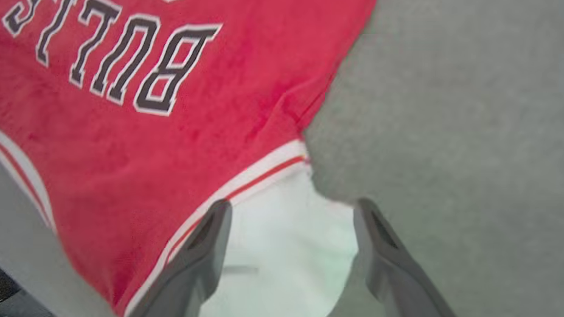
Pixel (428, 218) and pixel (24, 193): which one is nearer to the camera? pixel (428, 218)
Looking at this photo, is pixel (94, 72) farther from the camera than pixel (262, 169)? yes
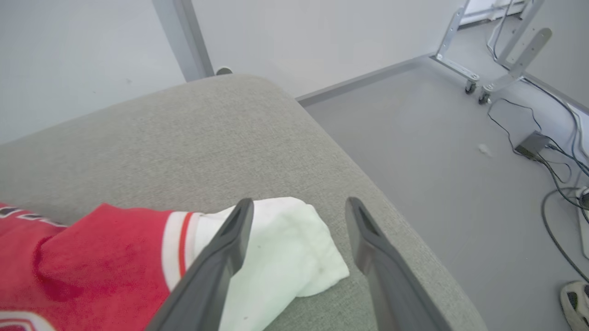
Pixel (315, 60) and pixel (326, 173): which one is nearer to the camera? pixel (326, 173)
Looking at this photo, is pixel (123, 116) farther from the camera than pixel (46, 190)? yes
